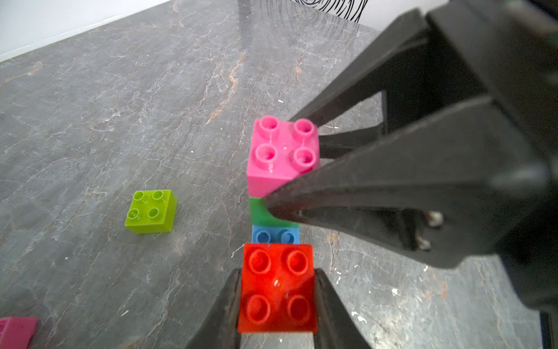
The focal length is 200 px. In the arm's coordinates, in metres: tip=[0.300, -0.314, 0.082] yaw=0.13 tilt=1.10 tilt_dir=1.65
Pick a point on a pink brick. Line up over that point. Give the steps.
Pink brick: at (283, 147)
Going straight down, the gripper lands at: (277, 285)
Error right in the image ≈ -0.002 m
Error up in the image ≈ 0.047 m
Image right, in the arm's axes = (cos(yaw), sin(yaw)) = (cos(0.13), sin(0.13)) = (0.992, 0.130)
Image up, in the arm's axes = (-sin(yaw), cos(yaw)) = (-0.130, 0.992)
Move = error right × image right + error up × image up = -0.002 × (0.992, 0.130) + 0.047 × (-0.130, 0.992) = (-0.008, 0.046) m
New position = tip + move = (0.300, -0.314) + (-0.008, 0.046) = (0.292, -0.268) m
Length of the move = √((-0.008)² + 0.046²) = 0.047 m
Lined up to begin with (within 0.02 m)? 0.047 ≥ 0.02, so no
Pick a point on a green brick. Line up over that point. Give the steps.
Green brick: at (150, 217)
Going straight down, the gripper lands at: (277, 285)
Error right in the image ≈ -0.102 m
Error up in the image ≈ 0.055 m
Image right, in the arm's axes = (cos(yaw), sin(yaw)) = (cos(0.13), sin(0.13)) = (0.992, 0.130)
Image up, in the arm's axes = (-sin(yaw), cos(yaw)) = (-0.130, 0.992)
Move = error right × image right + error up × image up = -0.102 × (0.992, 0.130) + 0.055 × (-0.130, 0.992) = (-0.108, 0.041) m
New position = tip + move = (0.300, -0.314) + (-0.108, 0.041) = (0.192, -0.273) m
Length of the move = √((-0.108)² + 0.041²) = 0.116 m
Lined up to begin with (within 0.02 m)? 0.116 ≥ 0.02, so no
